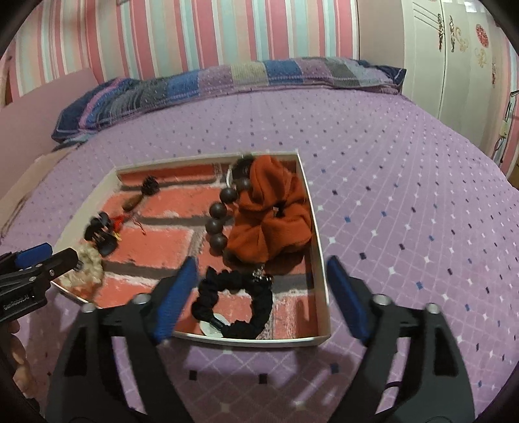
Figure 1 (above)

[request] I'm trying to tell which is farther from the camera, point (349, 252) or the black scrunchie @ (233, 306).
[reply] point (349, 252)
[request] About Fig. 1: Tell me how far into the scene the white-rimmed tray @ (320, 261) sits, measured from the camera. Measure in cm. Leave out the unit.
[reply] 15.2
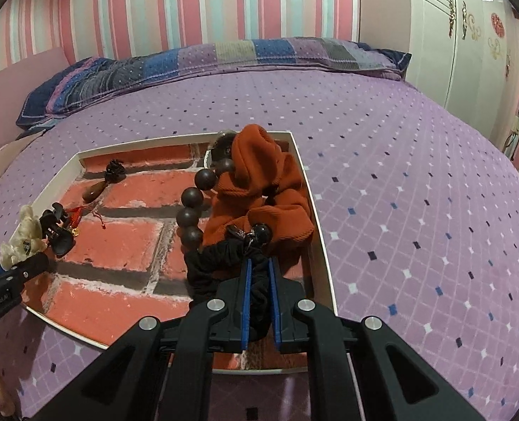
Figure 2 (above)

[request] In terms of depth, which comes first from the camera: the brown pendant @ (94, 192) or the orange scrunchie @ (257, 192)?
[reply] orange scrunchie
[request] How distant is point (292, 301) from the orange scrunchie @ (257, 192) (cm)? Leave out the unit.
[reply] 7.7
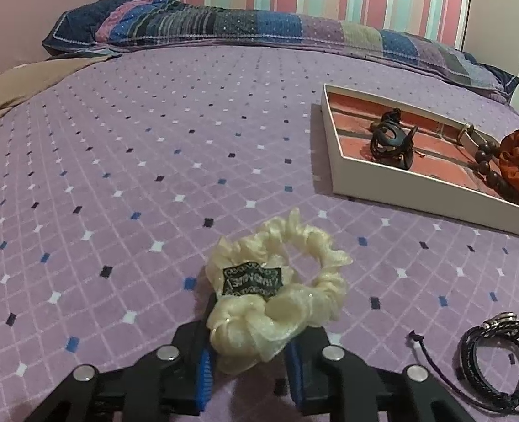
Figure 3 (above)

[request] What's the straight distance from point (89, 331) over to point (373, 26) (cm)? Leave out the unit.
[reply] 188.8
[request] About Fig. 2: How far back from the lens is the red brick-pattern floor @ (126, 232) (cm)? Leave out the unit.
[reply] 18.3
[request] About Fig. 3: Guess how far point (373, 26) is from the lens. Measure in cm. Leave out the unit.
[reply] 134.8
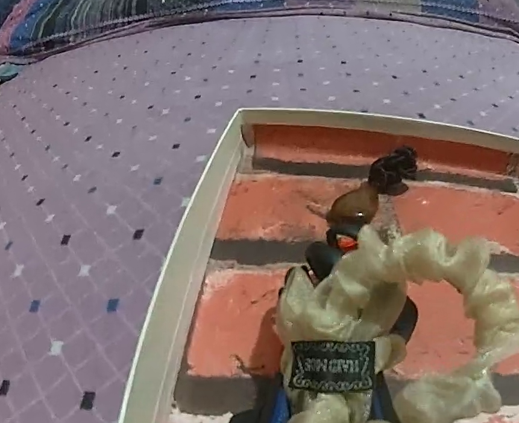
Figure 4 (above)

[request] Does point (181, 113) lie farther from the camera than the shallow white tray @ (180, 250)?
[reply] yes
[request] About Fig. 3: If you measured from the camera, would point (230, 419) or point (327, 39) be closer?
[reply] point (230, 419)
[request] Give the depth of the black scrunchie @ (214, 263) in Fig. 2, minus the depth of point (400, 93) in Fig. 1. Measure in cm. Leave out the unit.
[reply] -70.4
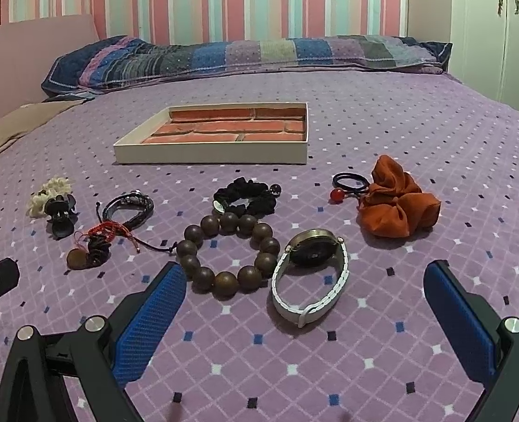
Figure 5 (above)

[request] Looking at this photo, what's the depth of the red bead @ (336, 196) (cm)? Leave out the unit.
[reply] 31.9
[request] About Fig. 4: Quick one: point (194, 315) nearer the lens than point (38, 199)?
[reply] yes
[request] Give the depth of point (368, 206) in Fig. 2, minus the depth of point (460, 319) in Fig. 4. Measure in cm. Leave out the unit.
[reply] 5.5
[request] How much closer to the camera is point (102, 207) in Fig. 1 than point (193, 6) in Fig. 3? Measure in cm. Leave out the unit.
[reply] 91.9
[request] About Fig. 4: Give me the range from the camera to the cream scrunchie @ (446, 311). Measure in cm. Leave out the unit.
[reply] 15.3
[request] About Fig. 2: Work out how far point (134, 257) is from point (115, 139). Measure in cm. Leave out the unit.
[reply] 31.0
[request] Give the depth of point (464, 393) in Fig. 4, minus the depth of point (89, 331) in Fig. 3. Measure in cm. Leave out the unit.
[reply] -5.6
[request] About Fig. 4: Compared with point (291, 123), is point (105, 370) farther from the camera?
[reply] no
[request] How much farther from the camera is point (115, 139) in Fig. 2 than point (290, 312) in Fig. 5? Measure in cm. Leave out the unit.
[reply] 14.7
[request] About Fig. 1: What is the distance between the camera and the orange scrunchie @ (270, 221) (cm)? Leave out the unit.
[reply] 15.8
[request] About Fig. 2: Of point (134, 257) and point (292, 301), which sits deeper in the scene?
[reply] point (134, 257)
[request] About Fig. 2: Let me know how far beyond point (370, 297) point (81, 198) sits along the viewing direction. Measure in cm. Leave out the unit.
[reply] 8.4
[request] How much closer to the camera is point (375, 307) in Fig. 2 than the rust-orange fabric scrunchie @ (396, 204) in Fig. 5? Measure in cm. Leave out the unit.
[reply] 12.8
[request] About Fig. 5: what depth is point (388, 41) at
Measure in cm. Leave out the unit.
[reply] 133.6
